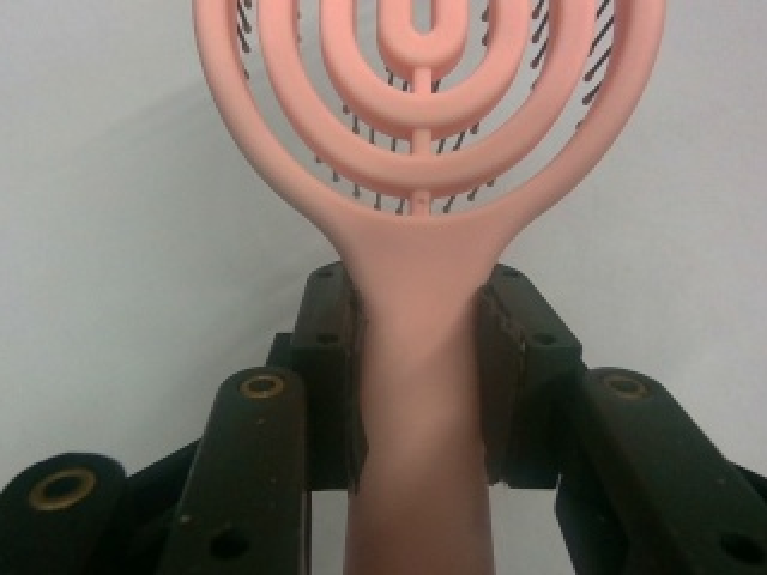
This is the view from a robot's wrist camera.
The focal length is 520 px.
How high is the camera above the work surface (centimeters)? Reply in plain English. It's 16.6 cm up.
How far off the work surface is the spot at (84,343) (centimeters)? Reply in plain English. It's 0.0 cm up.
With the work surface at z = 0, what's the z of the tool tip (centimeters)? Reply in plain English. I'd estimate 5.7 cm.
